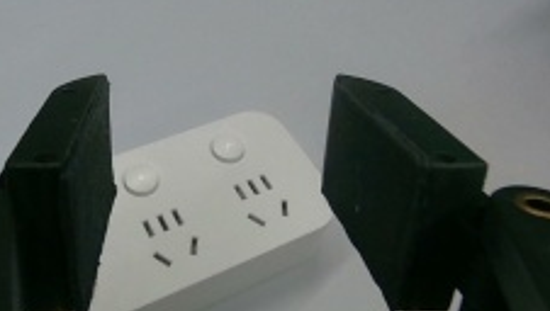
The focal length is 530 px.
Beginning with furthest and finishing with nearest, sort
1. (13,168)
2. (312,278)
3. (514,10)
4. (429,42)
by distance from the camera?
(514,10) → (429,42) → (312,278) → (13,168)

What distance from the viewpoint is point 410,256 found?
8.7 cm

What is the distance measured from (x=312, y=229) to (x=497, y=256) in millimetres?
147

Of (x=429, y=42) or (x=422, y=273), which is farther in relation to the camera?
(x=429, y=42)

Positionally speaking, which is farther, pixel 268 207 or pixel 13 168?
pixel 268 207

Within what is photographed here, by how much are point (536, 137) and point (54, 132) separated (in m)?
0.30

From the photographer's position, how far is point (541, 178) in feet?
1.00

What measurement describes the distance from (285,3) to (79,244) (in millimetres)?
309

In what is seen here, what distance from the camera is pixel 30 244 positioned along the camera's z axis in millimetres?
77

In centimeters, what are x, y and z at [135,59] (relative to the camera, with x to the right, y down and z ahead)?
(-8.4, -5.8, 30.7)

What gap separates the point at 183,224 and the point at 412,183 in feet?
0.47

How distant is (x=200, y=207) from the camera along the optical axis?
0.22 meters

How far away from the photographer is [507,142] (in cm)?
31.8

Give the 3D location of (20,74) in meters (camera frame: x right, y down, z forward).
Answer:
(-0.147, -0.047, 0.284)

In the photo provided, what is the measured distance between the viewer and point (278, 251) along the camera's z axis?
0.719ft

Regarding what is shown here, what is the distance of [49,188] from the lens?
7.4cm

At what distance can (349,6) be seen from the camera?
0.37 metres

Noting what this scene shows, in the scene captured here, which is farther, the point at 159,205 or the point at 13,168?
the point at 159,205

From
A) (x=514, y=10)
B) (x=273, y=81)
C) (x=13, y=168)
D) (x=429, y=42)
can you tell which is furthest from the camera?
(x=514, y=10)

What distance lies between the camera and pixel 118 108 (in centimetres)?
28.2

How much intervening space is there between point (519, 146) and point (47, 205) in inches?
11.55

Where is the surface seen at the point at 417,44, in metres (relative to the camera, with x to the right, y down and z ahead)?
(0.089, -0.072, 0.358)

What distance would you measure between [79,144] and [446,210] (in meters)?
0.06
